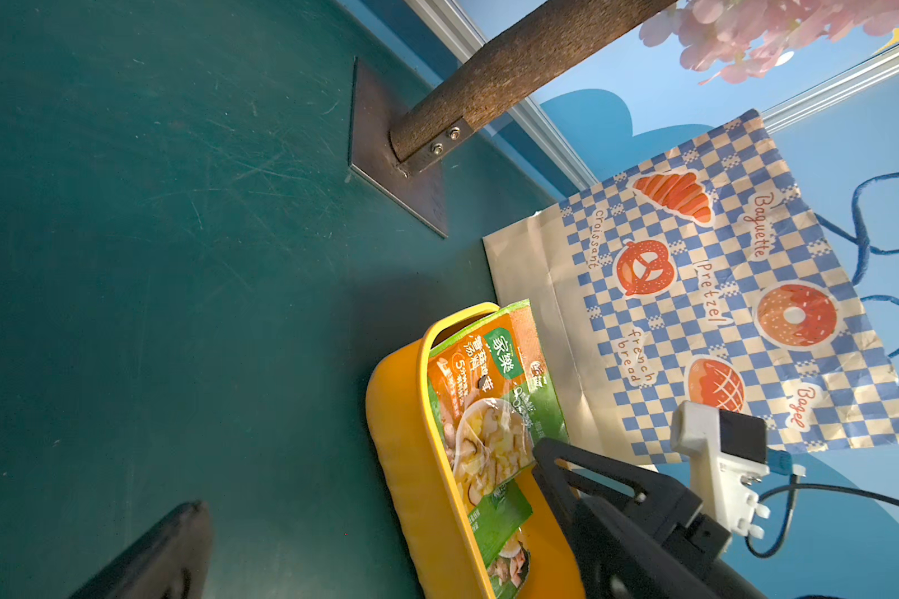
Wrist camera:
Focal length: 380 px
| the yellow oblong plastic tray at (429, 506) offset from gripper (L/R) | 1.9 cm right |
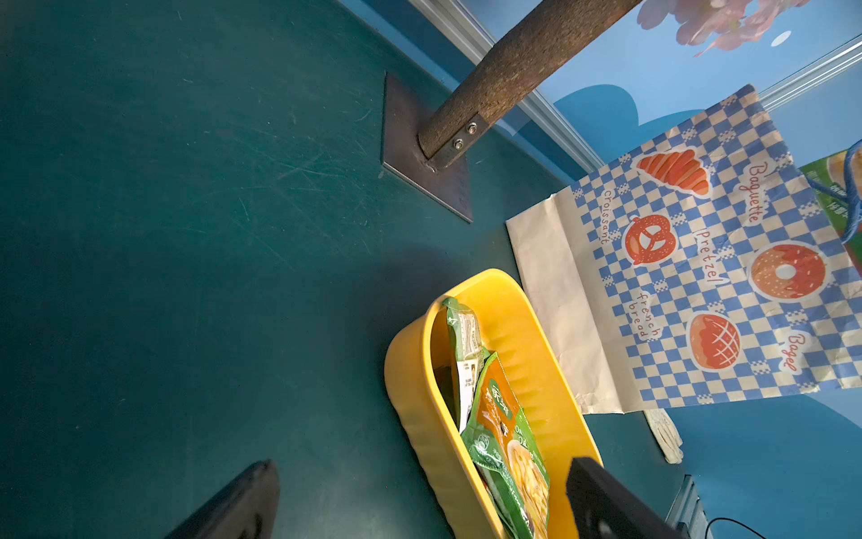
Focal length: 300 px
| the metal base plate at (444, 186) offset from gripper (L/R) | 2.2 cm right |
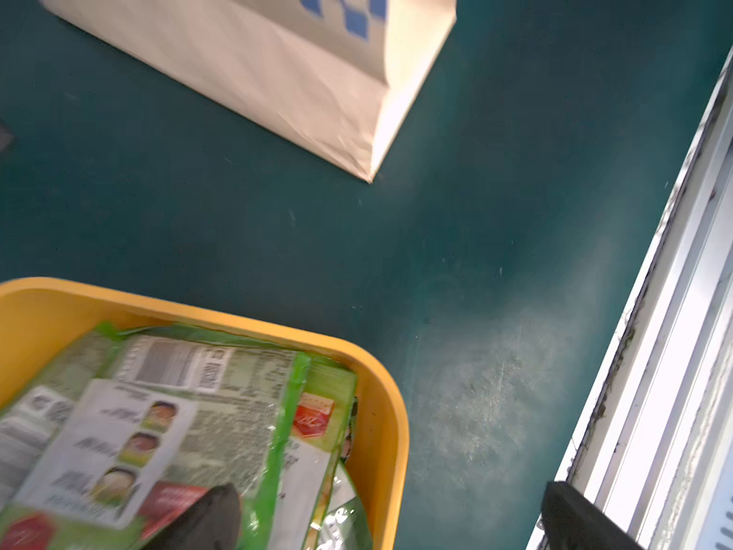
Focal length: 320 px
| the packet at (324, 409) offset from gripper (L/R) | 3.8 cm left |
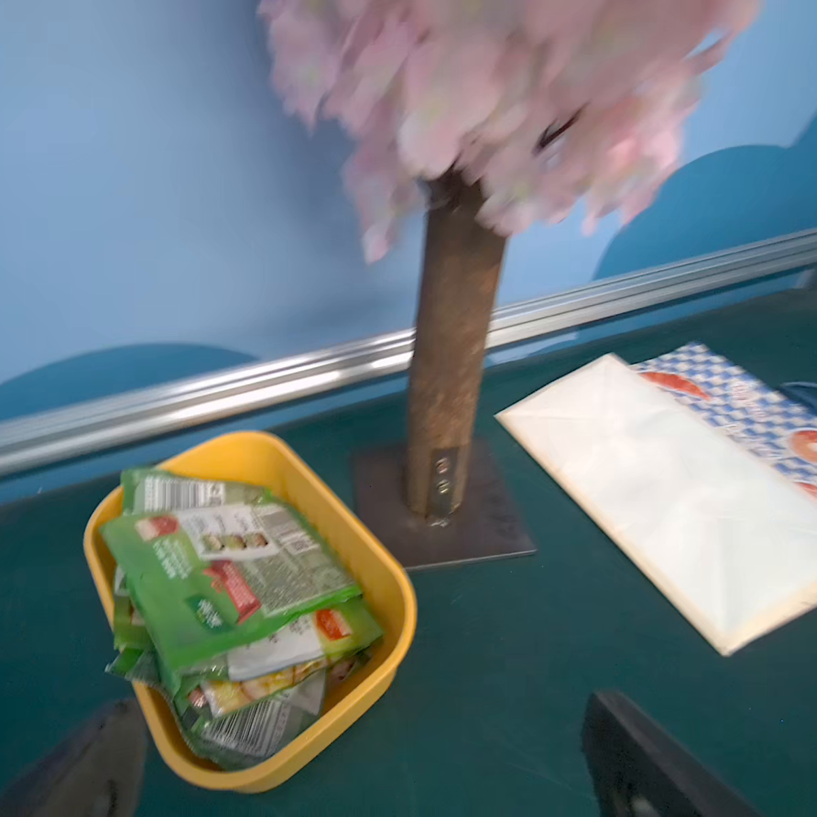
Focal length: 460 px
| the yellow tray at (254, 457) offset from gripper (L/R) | 9.2 cm left |
